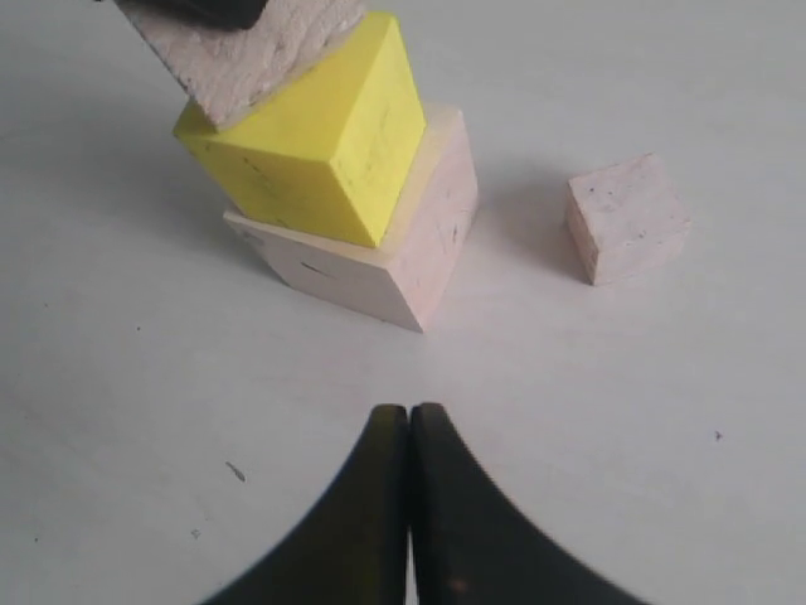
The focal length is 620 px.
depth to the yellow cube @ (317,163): 18.9 cm.
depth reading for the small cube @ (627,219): 26.5 cm.
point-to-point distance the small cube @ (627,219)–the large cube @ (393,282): 10.4 cm.
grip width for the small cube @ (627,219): 4.7 cm.
